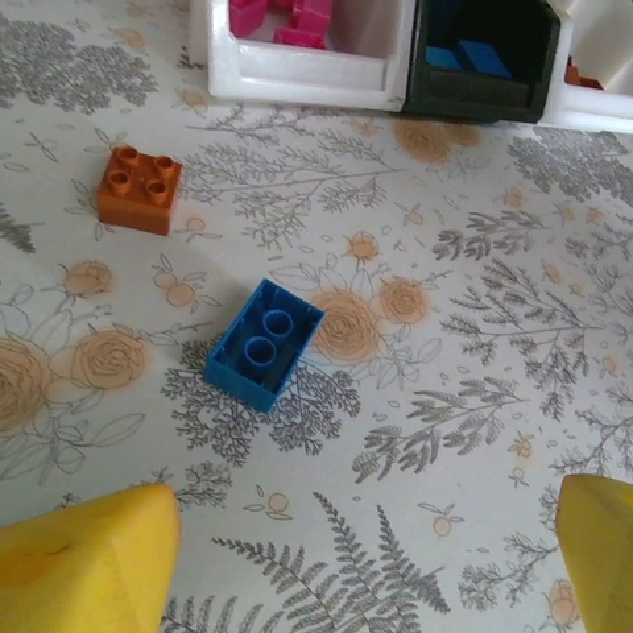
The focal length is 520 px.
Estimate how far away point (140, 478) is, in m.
0.191
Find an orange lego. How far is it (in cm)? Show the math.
Position in the image: (137, 190)
Opposite edges: (130, 227), (145, 154)
Apparent size = sqrt((145 - 130)**2 + (227 - 154)**2) = 75 px
True size ~ 3.5 cm
Distance from the camera = focal length * true size / apparent size = 520 * 3.5 / 75 = 24.3 cm
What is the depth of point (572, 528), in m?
0.088
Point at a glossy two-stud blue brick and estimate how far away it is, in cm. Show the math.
Position in the image: (252, 363)
Opposite edges: (233, 395), (291, 294)
Apparent size = sqrt((291 - 233)**2 + (395 - 294)**2) = 116 px
True size ~ 5.0 cm
Distance from the camera = focal length * true size / apparent size = 520 * 5.0 / 116 = 22.4 cm
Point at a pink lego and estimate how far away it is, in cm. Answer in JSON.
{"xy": [252, 23], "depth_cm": 33.5}
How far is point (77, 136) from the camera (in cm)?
25.8
